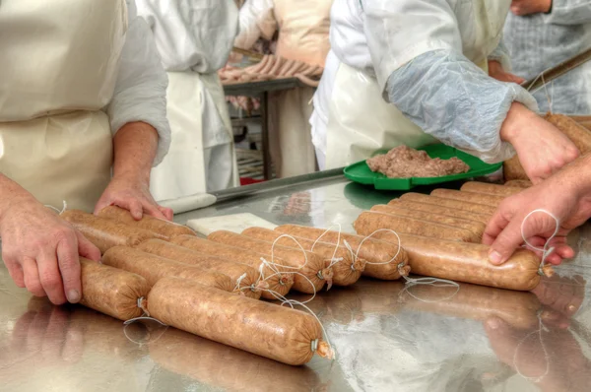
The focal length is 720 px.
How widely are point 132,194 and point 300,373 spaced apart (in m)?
1.08

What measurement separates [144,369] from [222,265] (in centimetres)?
37

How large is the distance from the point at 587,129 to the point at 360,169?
3.02ft

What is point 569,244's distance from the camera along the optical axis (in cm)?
221

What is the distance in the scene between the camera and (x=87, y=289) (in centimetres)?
172

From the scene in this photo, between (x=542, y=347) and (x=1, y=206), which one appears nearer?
(x=542, y=347)

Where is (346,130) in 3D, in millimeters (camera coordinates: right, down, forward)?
(244, -315, 3436)

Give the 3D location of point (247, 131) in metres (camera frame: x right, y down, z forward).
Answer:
(-0.55, -0.75, 8.29)

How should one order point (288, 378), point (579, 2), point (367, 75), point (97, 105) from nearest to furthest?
point (288, 378) < point (97, 105) < point (367, 75) < point (579, 2)

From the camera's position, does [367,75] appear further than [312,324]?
Yes

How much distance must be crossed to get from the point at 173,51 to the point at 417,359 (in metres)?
3.60

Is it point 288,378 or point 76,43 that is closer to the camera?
point 288,378

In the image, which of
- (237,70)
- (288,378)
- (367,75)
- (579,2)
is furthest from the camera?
(237,70)

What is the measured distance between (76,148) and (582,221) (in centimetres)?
158

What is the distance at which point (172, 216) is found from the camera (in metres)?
2.44

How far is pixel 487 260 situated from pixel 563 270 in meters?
0.30

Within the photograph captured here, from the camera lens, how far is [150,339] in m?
1.62

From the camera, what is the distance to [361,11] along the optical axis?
2.96 meters

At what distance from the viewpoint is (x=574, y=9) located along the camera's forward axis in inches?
176

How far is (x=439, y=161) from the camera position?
2898 mm

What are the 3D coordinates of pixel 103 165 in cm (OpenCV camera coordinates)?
(-67, -10, 249)

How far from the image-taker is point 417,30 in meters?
2.58

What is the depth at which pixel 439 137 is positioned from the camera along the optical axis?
2.66 meters
